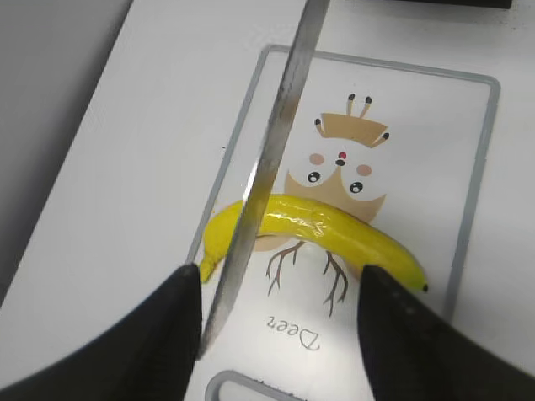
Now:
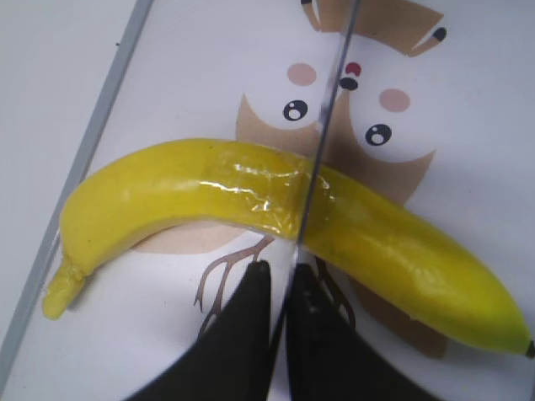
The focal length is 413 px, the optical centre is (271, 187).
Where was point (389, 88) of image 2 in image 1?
[361, 164]
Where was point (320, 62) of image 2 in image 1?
[325, 153]
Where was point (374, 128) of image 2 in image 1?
[354, 184]
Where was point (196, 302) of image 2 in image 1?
[267, 275]
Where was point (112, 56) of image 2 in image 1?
[224, 154]
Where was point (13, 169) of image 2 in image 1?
[176, 211]
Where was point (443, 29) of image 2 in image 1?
[387, 133]
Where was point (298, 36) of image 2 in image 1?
[314, 140]
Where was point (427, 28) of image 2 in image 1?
[379, 133]
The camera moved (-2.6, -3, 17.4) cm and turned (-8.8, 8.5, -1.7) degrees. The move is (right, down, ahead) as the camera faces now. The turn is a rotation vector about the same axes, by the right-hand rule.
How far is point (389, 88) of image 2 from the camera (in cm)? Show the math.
In image 1: (361, 164)
Lens distortion: small
Corrected for the turn = (361, 164) rotated by (8.8, -8.5, 1.7) degrees = (301, 102)
Disparity in x = 301 - 389 = -88 px
Pixels from centre = 301 - 271 = 30 px
Depth = (focal length × move right - pixels from centre × move ahead) / disparity = (413 × (-2.6) - 30 × 17.4) / (-88) = (-1073.8 - 522) / (-88) = -1595.8 / (-88) = 18.1 cm
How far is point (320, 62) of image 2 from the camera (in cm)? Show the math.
In image 1: (325, 153)
Lens distortion: small
Corrected for the turn = (325, 153) rotated by (8.8, -8.5, 1.7) degrees = (266, 89)
Disparity in x = 266 - 320 = -54 px
Pixels from centre = 266 - 271 = -5 px
Depth = (focal length × move right - pixels from centre × move ahead) / disparity = (413 × (-2.6) - (-5) × 17.4) / (-54) = (-1073.8 - (-87)) / (-54) = -986.8 / (-54) = 18.3 cm
